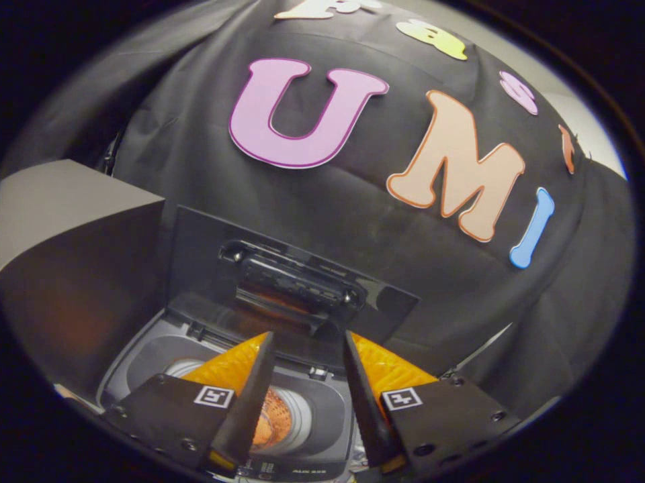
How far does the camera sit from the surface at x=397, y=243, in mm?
441 millimetres
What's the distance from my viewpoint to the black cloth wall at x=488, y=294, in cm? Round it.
48 centimetres
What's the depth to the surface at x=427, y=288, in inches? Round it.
19 inches
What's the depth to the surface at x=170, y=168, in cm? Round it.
43 centimetres
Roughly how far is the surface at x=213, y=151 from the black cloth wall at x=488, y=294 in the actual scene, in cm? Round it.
83 centimetres
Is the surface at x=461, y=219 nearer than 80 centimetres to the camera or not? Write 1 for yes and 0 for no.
1
